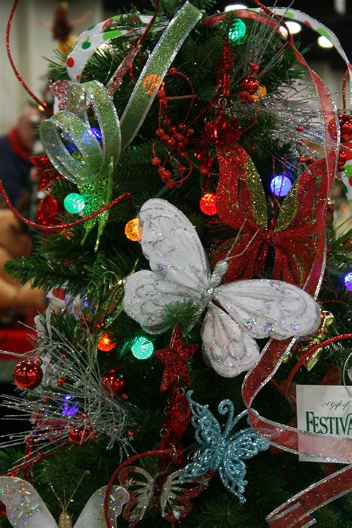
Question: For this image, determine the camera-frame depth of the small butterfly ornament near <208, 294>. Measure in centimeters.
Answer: 81.5

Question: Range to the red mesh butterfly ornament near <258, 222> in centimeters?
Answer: 87.1

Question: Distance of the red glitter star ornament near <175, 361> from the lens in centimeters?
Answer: 80.6

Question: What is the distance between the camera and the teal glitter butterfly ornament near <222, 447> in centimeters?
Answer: 82.5

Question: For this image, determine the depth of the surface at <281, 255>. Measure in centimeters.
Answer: 87.3

